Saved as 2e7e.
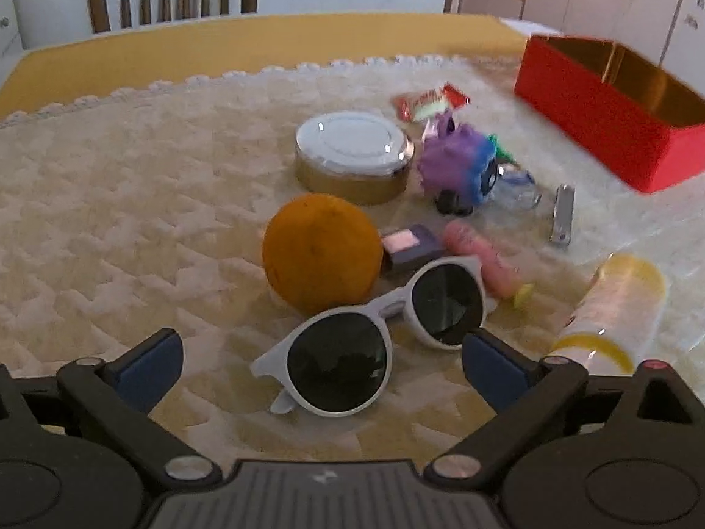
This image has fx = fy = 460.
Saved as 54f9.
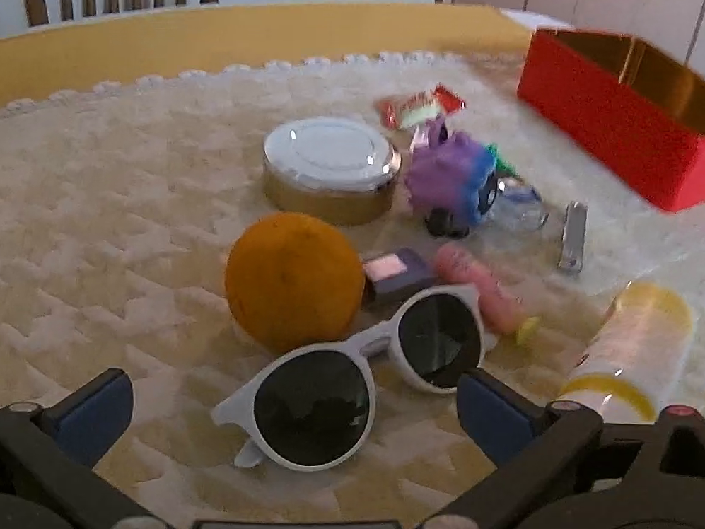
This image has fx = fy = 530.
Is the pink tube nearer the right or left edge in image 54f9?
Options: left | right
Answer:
right
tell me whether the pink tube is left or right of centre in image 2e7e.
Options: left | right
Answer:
right
